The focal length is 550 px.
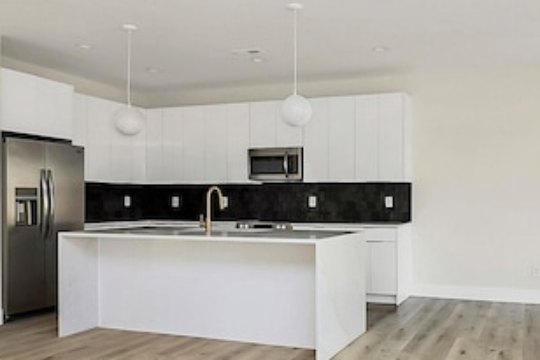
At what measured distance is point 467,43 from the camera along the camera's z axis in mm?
5232

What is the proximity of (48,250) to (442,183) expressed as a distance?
4.35 m

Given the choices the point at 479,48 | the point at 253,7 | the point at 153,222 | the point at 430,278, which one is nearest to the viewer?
the point at 253,7

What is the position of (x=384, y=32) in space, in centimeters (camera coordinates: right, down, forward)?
(106, -133, 503)

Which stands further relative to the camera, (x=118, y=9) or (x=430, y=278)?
(x=430, y=278)

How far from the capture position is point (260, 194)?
7.40 metres

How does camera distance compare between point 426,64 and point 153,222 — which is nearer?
point 426,64

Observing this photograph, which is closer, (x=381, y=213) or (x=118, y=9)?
(x=118, y=9)

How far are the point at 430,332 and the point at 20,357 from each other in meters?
3.28

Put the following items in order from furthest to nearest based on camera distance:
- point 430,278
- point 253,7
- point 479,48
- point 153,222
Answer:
point 153,222 → point 430,278 → point 479,48 → point 253,7

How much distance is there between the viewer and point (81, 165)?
6348 millimetres

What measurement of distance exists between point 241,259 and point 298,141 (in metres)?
2.60

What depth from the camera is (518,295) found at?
592 centimetres

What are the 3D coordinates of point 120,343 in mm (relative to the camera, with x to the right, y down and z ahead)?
(-1193, 1340, 4670)

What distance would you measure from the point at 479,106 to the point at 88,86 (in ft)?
16.5

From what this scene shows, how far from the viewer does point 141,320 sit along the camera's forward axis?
16.6 feet

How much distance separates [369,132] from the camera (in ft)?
21.1

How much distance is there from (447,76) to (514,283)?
255 cm

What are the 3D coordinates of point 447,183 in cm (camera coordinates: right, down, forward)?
(213, 4, 636)

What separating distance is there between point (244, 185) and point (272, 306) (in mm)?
3166

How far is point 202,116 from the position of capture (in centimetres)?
754

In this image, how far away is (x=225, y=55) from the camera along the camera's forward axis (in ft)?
20.0

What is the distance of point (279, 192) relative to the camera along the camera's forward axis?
726 cm
